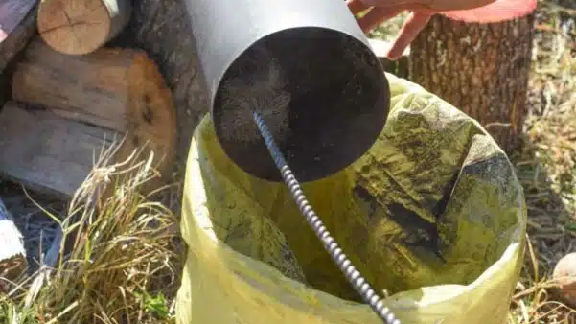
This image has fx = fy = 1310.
Tell me if the pipe opening would slide into a 0.8 ft opening without touching the sides. (yes/no) Yes.
How far is the pipe opening near <302, 102> located from the tree stump near <479, 63>? (Unit: feet) Roughly 1.6 ft.
Estimate depth: the tree stump near <479, 63>. (Unit: feet) Roughly 5.7 ft.
